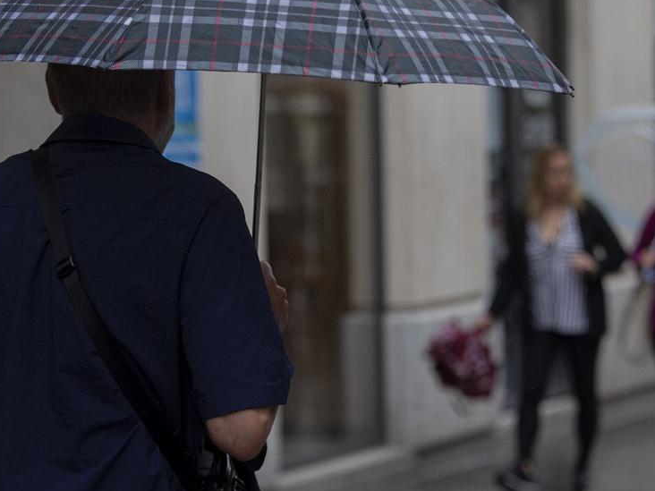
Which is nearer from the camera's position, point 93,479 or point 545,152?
point 93,479

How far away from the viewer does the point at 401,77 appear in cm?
579

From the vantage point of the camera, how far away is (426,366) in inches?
803

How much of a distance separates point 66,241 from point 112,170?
0.66 feet

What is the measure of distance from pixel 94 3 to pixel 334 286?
14.4 metres

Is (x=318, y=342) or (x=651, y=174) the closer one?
(x=318, y=342)

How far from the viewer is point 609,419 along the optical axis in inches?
946

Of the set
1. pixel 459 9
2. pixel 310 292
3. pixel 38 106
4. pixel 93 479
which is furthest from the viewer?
pixel 310 292

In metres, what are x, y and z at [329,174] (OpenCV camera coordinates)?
(0.01, -0.41, 20.08)

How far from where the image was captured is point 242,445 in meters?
5.38

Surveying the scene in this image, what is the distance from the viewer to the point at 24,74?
54.0ft

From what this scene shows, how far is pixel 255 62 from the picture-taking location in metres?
5.66

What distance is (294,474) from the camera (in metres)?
18.6

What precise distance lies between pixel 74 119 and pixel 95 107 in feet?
0.22

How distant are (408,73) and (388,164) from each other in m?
14.7

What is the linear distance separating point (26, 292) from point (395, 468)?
14.5 m

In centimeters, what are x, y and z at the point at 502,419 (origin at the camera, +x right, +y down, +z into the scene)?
(116, 115, 2293)

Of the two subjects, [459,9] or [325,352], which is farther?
[325,352]

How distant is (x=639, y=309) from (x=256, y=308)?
13693 mm

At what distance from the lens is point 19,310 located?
5.40 metres

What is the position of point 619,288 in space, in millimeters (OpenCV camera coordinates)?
(2170, 319, 25644)

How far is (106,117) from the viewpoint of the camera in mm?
5687

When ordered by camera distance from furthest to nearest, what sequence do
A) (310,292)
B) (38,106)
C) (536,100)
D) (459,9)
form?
(536,100) → (310,292) → (38,106) → (459,9)
